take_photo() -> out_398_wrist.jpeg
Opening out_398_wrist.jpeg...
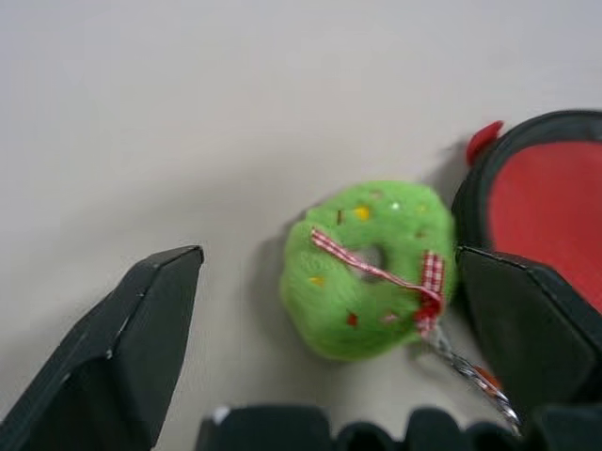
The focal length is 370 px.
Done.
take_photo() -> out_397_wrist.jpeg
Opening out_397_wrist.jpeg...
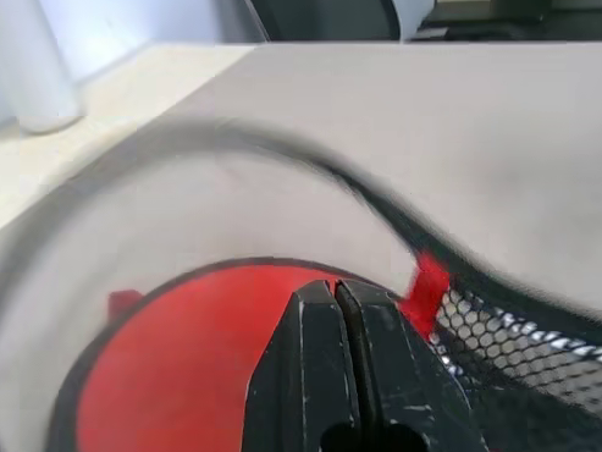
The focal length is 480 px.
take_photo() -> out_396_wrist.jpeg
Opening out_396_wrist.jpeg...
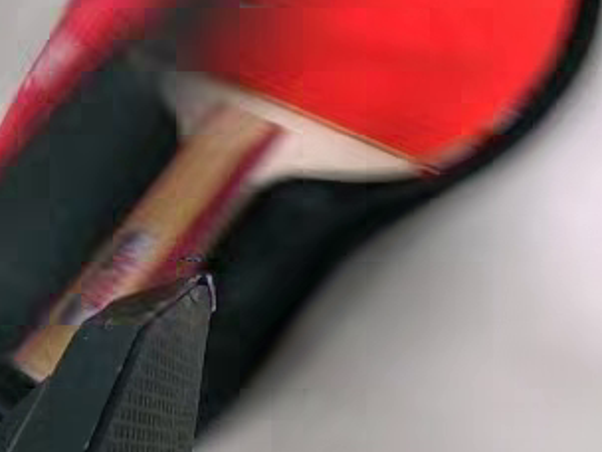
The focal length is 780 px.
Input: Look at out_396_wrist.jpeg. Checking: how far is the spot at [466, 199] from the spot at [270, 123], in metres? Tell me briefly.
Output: I get 0.065 metres.
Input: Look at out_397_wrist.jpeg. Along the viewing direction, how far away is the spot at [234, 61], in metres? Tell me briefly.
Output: I'd say 0.661 metres.
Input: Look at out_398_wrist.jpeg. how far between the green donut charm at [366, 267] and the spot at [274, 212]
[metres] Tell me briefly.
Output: They're about 0.046 metres apart.
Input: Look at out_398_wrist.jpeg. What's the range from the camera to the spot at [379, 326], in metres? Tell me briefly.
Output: Maybe 0.114 metres.
